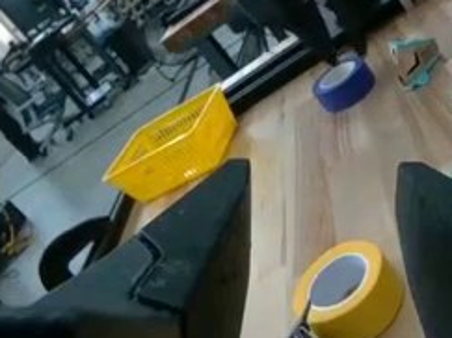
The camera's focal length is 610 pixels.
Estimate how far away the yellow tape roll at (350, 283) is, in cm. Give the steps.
Physical size ≈ 5.5 cm
Edges: (314, 332), (384, 262)
Size in the image = √((384 − 314)² + (332 − 262)²) = 99 px
Distance = focal length × physical size ÷ size in the image = 610 × 5.5 ÷ 99 = 33.9 cm
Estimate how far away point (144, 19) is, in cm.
440.0
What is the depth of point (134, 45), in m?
4.41
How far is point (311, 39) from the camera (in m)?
0.59
